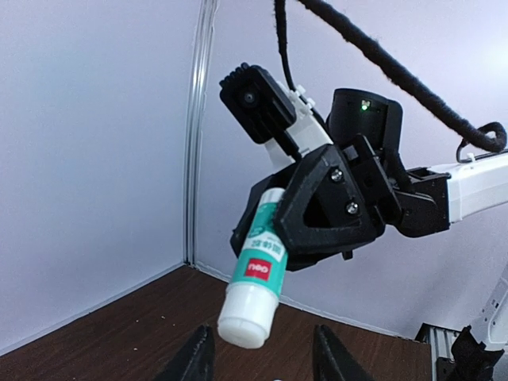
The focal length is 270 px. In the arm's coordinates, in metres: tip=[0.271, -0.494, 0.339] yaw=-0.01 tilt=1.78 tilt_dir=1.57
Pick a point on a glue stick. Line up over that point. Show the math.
Glue stick: pixel (252, 291)
Going straight down, the gripper lands at: (263, 336)
Error right in the image: about -0.006 m
Error up in the image: about -0.003 m
Image right, in the arm's axes = (cos(yaw), sin(yaw)) = (cos(-0.01), sin(-0.01)) = (1.000, -0.010)
Image up, in the arm's axes = (-sin(yaw), cos(yaw)) = (0.010, 1.000)
Move = error right * image right + error up * image up = -0.006 * (1.000, -0.010) + (-0.003) * (0.010, 1.000) = (-0.006, -0.003) m
New position = tip + move = (0.271, -0.494) + (-0.006, -0.003) = (0.265, -0.497) m
Distance to move = sqrt((-0.006)^2 + (-0.003)^2) = 0.007 m
Lined up before the move (within 0.02 m)? 0.007 < 0.02, so yes
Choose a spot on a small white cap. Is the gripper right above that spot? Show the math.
Small white cap: pixel (249, 307)
Going straight down, the gripper lands at: (263, 336)
Error right in the image: about -0.007 m
Error up in the image: about -0.008 m, ignoring height (the point only appears above the landing spot because of the viewpoint)
Image right, in the arm's axes = (cos(yaw), sin(yaw)) = (cos(-0.01), sin(-0.01)) = (1.000, -0.010)
Image up, in the arm's axes = (-sin(yaw), cos(yaw)) = (0.010, 1.000)
Move = error right * image right + error up * image up = -0.007 * (1.000, -0.010) + (-0.008) * (0.010, 1.000) = (-0.007, -0.008) m
New position = tip + move = (0.271, -0.494) + (-0.007, -0.008) = (0.264, -0.502) m
Distance to move = sqrt((-0.007)^2 + (-0.008)^2) = 0.011 m
Lined up (within 0.02 m)? 0.011 < 0.02, so yes
